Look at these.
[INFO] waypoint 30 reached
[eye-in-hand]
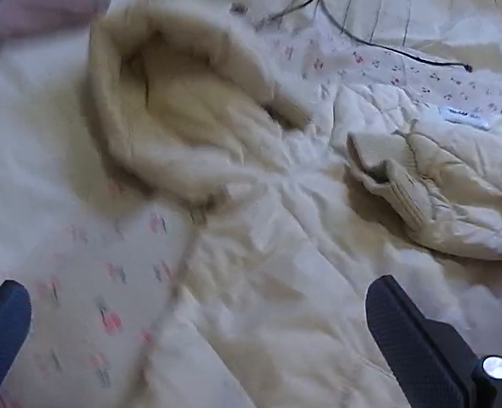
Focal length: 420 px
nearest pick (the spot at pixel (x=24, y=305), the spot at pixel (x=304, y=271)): The spot at pixel (x=24, y=305).
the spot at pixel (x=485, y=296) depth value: 251 millimeters.
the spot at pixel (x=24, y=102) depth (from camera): 263 millimeters.
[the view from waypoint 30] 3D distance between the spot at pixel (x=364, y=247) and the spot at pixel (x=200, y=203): 116 millimeters.
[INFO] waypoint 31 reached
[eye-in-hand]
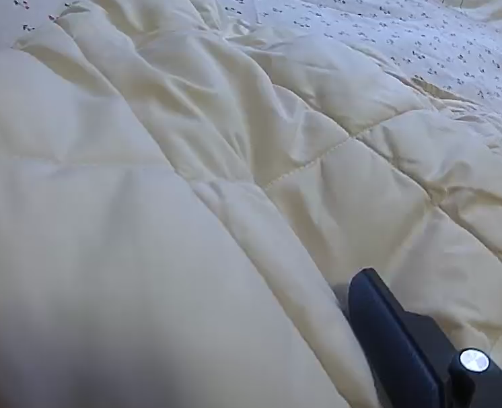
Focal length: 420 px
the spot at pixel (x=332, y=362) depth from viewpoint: 89 millimeters.
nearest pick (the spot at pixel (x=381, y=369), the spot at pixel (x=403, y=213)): The spot at pixel (x=381, y=369).
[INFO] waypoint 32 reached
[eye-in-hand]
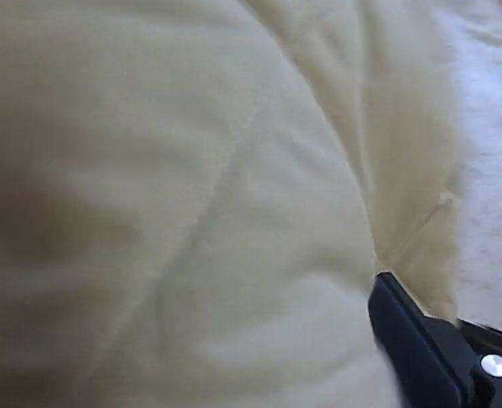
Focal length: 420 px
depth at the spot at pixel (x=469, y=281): 368 millimeters.
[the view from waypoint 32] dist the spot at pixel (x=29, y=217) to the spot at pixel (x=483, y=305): 434 millimeters.
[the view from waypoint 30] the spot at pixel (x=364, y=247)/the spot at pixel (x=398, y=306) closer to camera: The spot at pixel (x=398, y=306).
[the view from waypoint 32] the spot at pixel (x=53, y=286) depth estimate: 63 millimeters.
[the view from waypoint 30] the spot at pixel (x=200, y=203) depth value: 285 millimeters.
